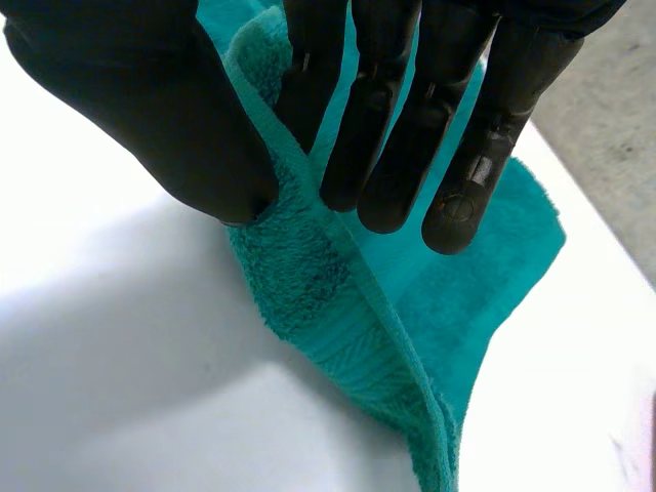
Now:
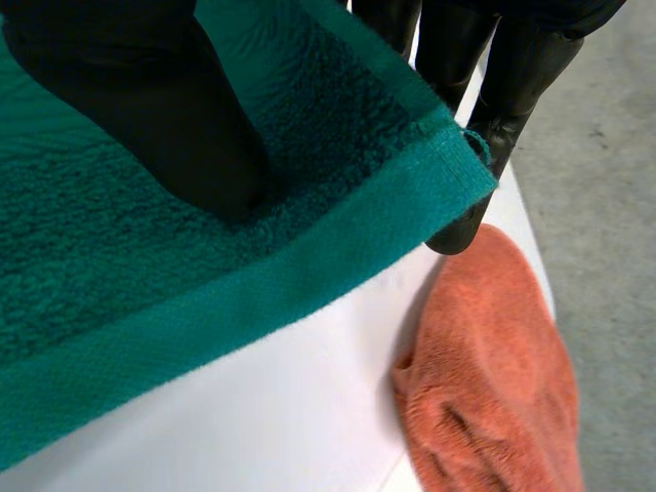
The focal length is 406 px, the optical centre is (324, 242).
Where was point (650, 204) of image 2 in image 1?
out of view
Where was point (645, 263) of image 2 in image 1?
out of view
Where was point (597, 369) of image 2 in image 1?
out of view
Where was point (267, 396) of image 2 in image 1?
out of view
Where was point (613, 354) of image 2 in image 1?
out of view
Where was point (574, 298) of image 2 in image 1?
out of view
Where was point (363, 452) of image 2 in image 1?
out of view
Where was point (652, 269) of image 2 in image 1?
out of view
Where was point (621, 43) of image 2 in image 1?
out of view
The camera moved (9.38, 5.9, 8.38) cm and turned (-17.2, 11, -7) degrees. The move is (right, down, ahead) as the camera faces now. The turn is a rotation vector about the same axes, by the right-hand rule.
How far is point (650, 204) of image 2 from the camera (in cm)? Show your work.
Match in image 1: out of view, so can't triangulate
Estimated depth ~ 49.3 cm
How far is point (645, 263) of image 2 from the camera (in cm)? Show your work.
Match in image 1: out of view, so can't triangulate
Estimated depth ~ 51.7 cm
